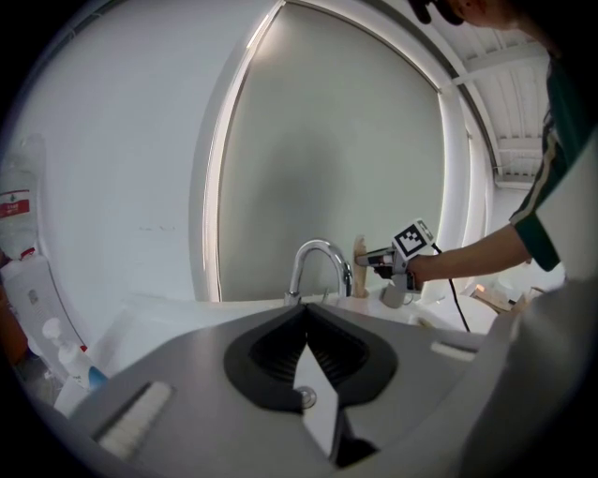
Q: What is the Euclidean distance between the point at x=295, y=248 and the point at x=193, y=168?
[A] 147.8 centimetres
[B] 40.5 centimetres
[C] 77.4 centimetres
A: B
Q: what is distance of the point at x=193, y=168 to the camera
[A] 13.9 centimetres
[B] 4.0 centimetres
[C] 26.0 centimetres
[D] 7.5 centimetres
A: C
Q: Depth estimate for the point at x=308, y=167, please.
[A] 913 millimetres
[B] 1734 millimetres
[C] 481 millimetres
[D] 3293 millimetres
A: C
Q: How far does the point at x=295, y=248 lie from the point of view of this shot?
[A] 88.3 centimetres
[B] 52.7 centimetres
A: B
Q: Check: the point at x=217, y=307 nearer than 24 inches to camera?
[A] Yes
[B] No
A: A
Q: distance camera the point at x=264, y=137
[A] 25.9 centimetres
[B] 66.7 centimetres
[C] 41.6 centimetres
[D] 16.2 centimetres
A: C
